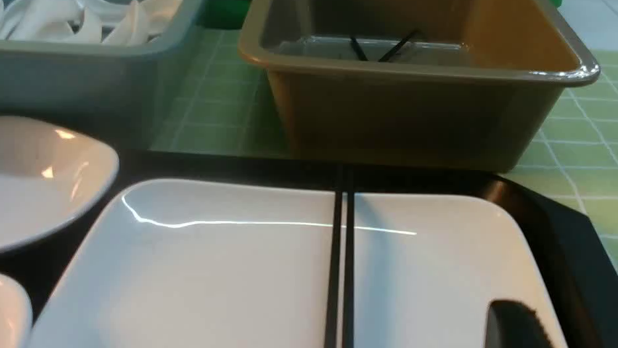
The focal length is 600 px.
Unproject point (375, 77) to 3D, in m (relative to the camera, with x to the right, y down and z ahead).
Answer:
(0.040, -0.059, 0.364)

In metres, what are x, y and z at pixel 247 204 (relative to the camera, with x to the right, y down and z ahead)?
(-0.037, 0.018, 0.365)

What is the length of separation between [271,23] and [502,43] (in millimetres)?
212

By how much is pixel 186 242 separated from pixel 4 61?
16.5cm

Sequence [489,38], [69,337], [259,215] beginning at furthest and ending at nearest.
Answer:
[489,38] > [259,215] > [69,337]

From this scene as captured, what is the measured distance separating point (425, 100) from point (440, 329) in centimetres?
15.1

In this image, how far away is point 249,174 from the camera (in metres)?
0.405

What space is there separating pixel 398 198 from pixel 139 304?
0.157 m

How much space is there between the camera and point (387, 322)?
0.988 ft

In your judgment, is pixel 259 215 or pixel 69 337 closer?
pixel 69 337

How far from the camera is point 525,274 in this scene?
1.031 feet

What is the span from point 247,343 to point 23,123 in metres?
0.232

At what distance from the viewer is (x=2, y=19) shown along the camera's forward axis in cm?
52.6

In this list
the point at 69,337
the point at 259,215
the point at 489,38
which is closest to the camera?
the point at 69,337

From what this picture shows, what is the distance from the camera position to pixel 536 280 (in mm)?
308

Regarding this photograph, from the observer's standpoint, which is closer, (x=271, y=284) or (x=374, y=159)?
(x=271, y=284)

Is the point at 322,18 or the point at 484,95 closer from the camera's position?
the point at 484,95

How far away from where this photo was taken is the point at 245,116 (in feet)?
1.614

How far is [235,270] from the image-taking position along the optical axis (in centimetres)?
33.5

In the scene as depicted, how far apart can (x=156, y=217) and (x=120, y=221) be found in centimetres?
2.0

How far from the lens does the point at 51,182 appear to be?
1.321 ft

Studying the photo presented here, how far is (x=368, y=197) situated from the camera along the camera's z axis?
14.40 inches

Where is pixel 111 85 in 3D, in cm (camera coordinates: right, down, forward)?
(-12.5, -5.7, 40.0)
